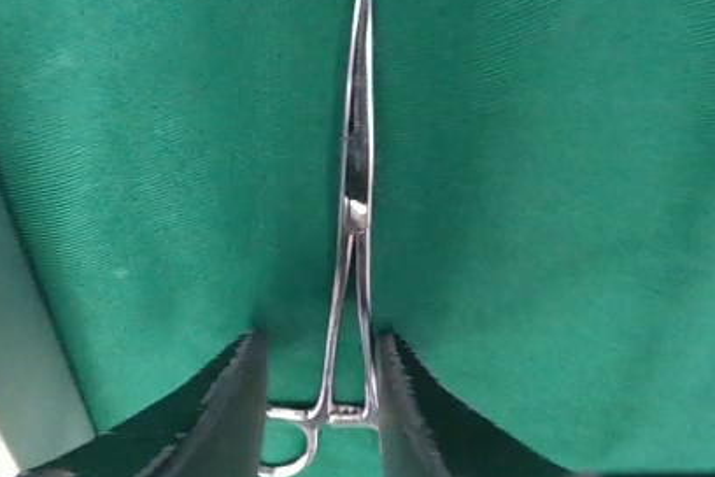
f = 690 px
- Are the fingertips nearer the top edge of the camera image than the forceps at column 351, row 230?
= no
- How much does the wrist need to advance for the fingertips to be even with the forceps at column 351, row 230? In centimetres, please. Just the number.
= 0.6
